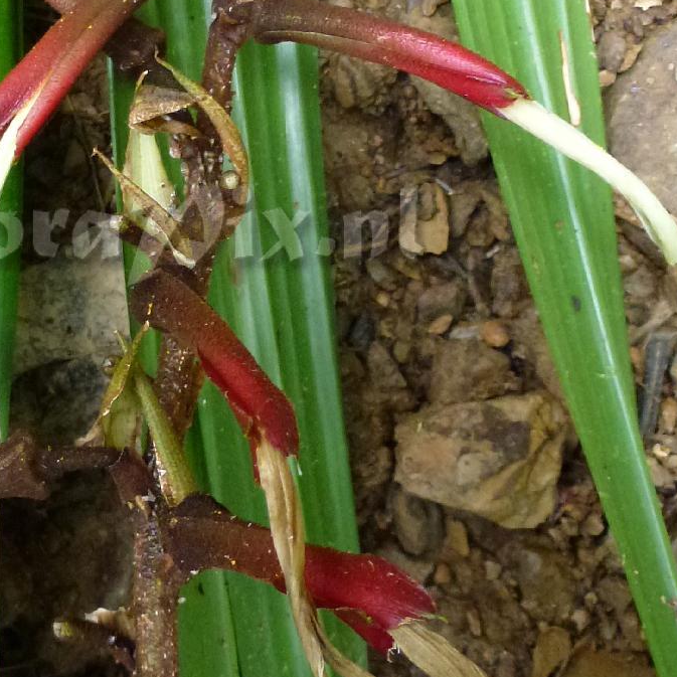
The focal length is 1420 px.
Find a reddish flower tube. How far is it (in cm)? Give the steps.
Location: (383, 44)
Edge pixels: (257, 4), (524, 93)
Size in the image = sqrt((524 - 257)^2 + (93 - 4)^2) = 281 px
Actual size ≈ 3.5 cm
Distance = focal length * actual size / size in the image = 1420 * 3.5 / 281 = 17.7 cm
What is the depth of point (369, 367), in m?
0.211
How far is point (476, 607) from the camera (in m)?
0.204
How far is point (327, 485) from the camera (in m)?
0.193
